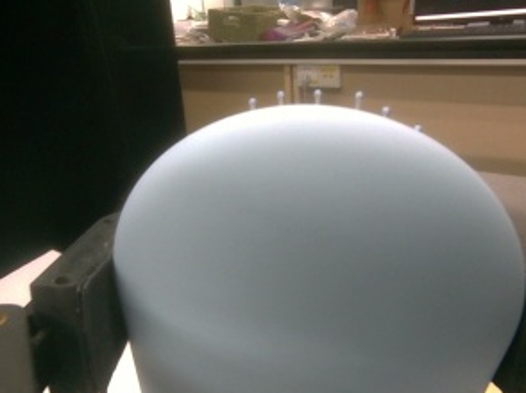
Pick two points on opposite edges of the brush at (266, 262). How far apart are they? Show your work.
Physical size ≈ 7.8 cm
Edges: (115, 262), (525, 262)
Size in pixels = 525 - 115 = 410 px
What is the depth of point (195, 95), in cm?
181.8
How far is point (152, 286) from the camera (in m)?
0.073
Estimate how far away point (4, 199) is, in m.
1.145
